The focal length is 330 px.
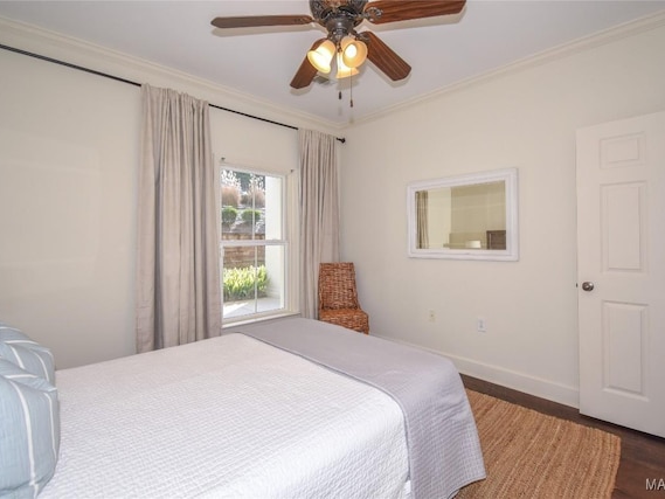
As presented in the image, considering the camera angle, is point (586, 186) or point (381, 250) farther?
point (381, 250)

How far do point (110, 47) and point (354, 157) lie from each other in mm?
2442

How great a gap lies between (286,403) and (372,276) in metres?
2.66

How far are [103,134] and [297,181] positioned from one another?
176cm

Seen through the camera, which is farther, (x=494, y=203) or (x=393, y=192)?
(x=393, y=192)

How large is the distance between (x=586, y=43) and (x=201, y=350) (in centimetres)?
327

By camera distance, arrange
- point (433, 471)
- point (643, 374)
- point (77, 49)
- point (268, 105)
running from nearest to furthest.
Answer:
point (433, 471) < point (643, 374) < point (77, 49) < point (268, 105)

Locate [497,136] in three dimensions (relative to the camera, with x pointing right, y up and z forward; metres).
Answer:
(1.41, 0.97, 2.79)

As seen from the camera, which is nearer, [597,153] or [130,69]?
[597,153]

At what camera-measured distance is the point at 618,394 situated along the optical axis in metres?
2.14

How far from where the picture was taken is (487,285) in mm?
2872

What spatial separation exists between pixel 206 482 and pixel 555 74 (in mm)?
3218

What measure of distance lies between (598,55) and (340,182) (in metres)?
2.66

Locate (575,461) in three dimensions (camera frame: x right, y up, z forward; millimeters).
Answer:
(1362, -1182, 1808)

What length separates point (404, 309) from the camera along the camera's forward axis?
11.6ft

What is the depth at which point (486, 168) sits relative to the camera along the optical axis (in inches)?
113

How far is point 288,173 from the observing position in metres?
3.72

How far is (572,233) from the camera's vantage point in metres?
2.41

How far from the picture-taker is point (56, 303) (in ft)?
7.87

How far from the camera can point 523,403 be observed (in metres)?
2.48

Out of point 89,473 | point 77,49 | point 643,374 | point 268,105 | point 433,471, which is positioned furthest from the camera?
point 268,105

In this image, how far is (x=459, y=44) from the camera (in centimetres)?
240

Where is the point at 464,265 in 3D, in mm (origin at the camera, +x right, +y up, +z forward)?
(1225, -150, 3033)
